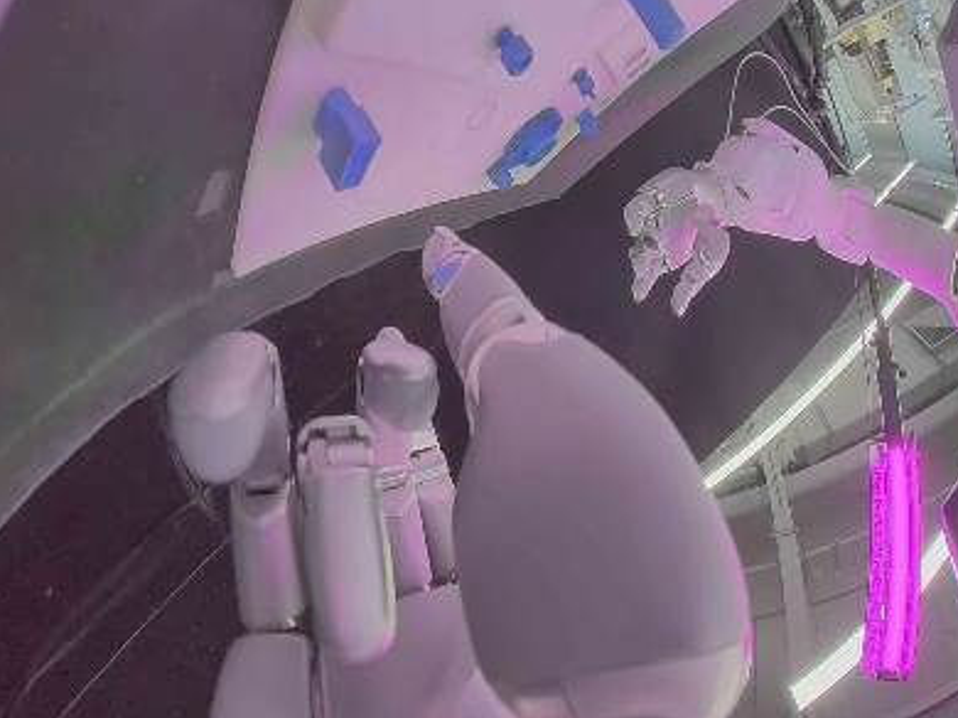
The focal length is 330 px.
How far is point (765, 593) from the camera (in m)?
1.864
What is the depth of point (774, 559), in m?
1.883
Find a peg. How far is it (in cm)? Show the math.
Location: (347, 136)
Edges: (341, 90), (356, 187)
Apparent span = sqrt((356 - 341)**2 + (187 - 90)**2) = 98 px
True span ~ 3.1 cm
Depth = focal length * true span / apparent span = 330 * 3.1 / 98 = 10.4 cm
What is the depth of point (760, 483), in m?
2.168
